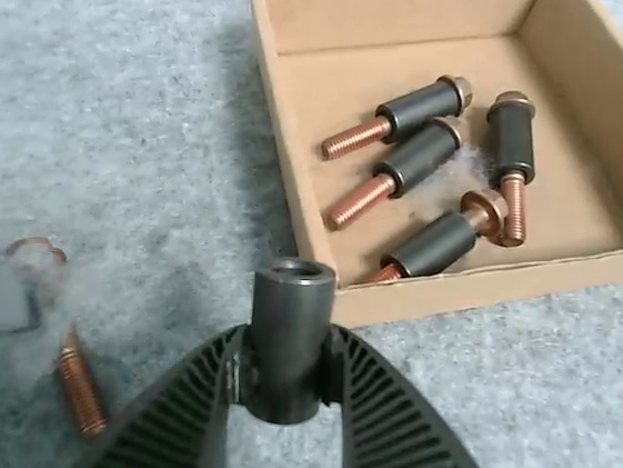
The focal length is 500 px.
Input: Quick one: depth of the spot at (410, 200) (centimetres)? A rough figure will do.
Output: 21
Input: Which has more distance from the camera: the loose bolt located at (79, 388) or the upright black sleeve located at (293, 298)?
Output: loose bolt
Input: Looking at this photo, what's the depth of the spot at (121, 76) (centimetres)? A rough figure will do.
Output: 24
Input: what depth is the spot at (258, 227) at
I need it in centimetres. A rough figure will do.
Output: 20
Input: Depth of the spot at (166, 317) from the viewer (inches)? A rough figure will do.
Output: 7
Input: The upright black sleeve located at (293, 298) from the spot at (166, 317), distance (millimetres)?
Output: 83
